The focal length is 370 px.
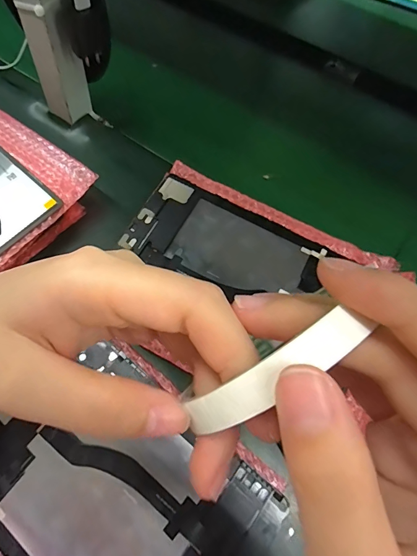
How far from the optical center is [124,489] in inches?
12.02

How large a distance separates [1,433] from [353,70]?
0.640m

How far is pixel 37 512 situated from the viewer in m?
0.295

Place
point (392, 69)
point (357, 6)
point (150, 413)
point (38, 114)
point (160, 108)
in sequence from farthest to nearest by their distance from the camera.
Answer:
point (392, 69), point (357, 6), point (160, 108), point (38, 114), point (150, 413)

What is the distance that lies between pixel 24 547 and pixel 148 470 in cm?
10.5

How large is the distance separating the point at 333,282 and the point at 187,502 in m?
0.276

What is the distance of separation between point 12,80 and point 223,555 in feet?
1.893

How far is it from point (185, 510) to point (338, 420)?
266 mm

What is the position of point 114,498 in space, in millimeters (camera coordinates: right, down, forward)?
(-77, 171, 303)

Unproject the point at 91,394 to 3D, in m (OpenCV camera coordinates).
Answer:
(-0.035, 0.033, 0.108)

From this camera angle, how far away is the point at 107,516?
0.298 meters

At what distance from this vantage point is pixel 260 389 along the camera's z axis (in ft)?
0.328

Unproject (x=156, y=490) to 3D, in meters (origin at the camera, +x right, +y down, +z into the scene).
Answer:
(-0.044, 0.166, 0.308)

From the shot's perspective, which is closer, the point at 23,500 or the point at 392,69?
the point at 23,500

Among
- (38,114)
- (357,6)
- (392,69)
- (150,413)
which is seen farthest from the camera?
(392,69)

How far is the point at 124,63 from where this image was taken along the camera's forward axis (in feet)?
1.632

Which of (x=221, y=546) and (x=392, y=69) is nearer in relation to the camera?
(x=221, y=546)

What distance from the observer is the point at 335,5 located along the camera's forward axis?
27.94 inches

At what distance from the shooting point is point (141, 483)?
0.307 meters

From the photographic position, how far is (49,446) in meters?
0.310

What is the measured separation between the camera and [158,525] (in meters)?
0.301

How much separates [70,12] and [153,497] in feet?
1.457

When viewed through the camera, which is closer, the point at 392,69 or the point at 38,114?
the point at 38,114
